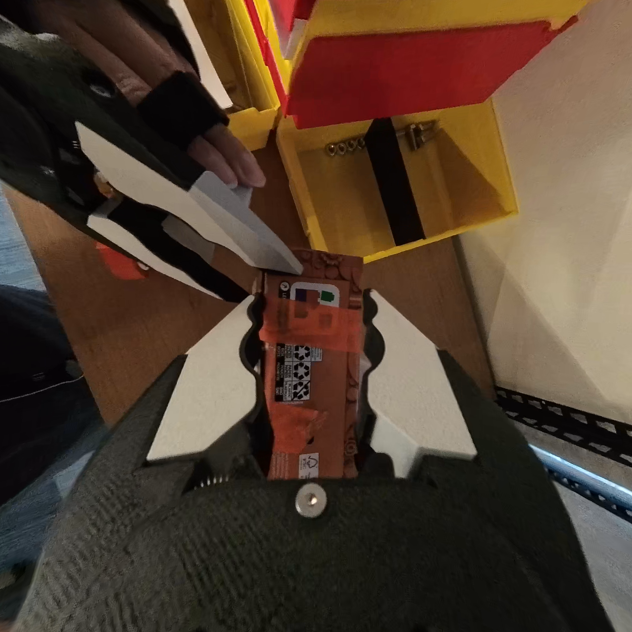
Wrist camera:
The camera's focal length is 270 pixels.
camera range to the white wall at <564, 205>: 33.2 centimetres
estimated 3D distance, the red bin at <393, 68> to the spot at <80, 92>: 27.8 centimetres
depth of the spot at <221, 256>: 38.7 centimetres
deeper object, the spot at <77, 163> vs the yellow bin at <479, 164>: the yellow bin at <479, 164>
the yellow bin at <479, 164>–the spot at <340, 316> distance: 41.7 centimetres
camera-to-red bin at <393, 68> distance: 25.2 centimetres
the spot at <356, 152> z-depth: 43.0 centimetres
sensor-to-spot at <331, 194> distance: 42.3 centimetres
